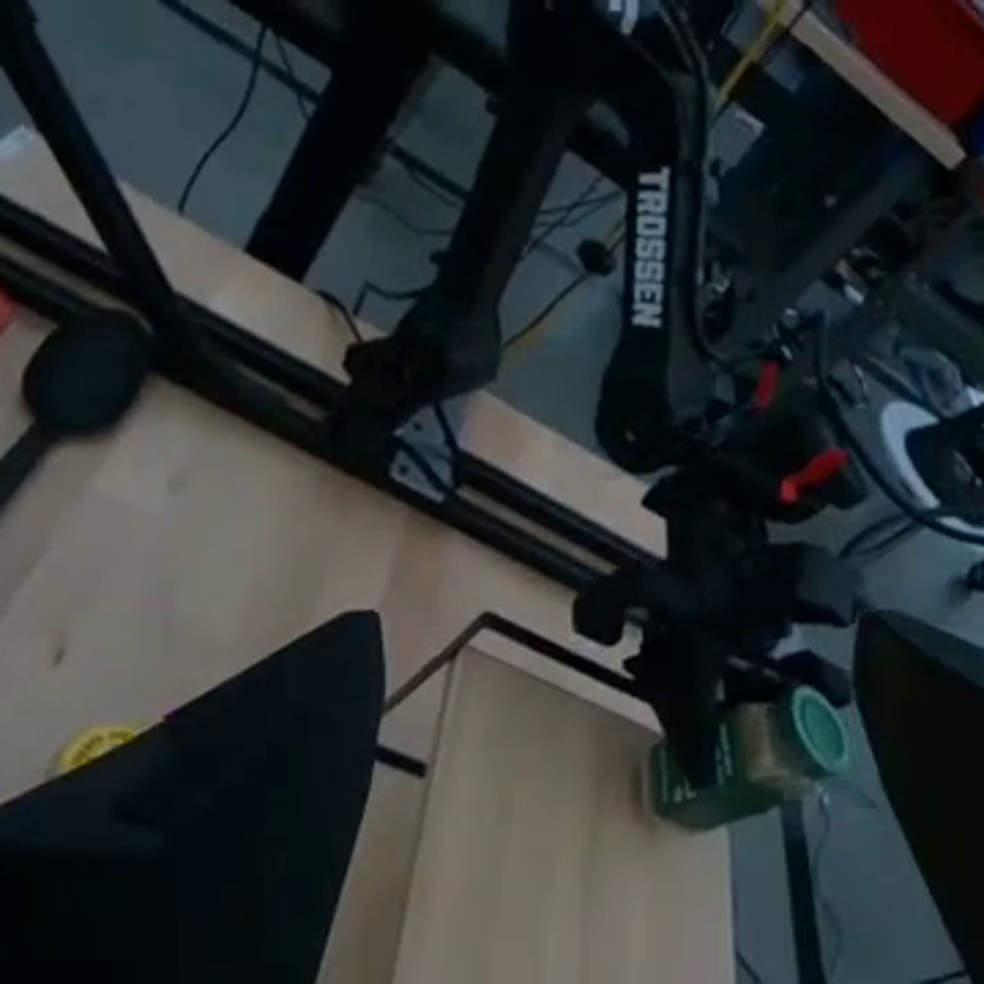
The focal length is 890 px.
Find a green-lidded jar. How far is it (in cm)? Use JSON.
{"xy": [785, 739], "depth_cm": 43.5}
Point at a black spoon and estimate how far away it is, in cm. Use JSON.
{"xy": [86, 367], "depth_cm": 61.2}
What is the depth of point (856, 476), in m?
0.519
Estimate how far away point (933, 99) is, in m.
2.238
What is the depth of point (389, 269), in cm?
228.2
